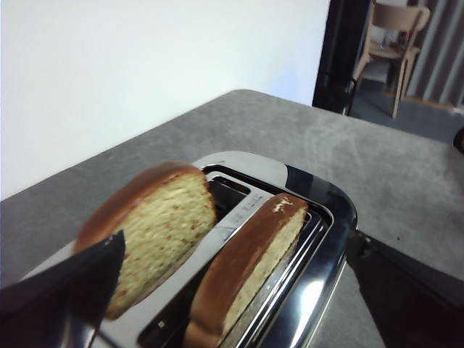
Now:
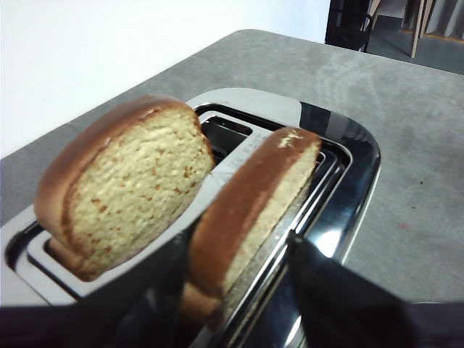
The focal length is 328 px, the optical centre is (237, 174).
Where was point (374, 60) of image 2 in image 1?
[356, 123]
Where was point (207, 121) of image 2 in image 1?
[212, 180]
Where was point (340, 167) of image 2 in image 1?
[324, 225]
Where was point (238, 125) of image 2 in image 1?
[239, 185]
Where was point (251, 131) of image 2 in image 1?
[249, 191]
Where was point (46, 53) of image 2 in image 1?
[61, 105]
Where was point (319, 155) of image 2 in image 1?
[306, 215]
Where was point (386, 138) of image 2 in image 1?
[367, 195]
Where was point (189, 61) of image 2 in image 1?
[189, 115]
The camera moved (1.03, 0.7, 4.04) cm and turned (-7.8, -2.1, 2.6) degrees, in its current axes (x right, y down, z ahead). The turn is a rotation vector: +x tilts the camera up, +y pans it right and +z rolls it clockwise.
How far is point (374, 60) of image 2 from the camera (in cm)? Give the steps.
Match in image 1: (356, 123)
Lens distortion: small
Corrected for the turn = (356, 123) rotated by (7.8, 2.1, -2.6) degrees = (370, 69)
Shift in y = 69 - 60 = 9 px, too small to triangulate
Depth by eye ≈ 72.3 cm
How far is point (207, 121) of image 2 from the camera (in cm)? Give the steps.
Match in image 1: (212, 180)
Lens distortion: small
Corrected for the turn = (212, 180) rotated by (7.8, 2.1, -2.6) degrees = (223, 136)
Shift in x = 223 - 207 = 16 px
Pixels from centre = 223 - 237 = -14 px
Depth = (focal length * move right - pixels from centre * move ahead) / shift = (328 * 1.03 - (-14) * 4.04) / 16 = (337.84 - (-56.56)) / 16 = 394.4 / 16 = 24.6 cm
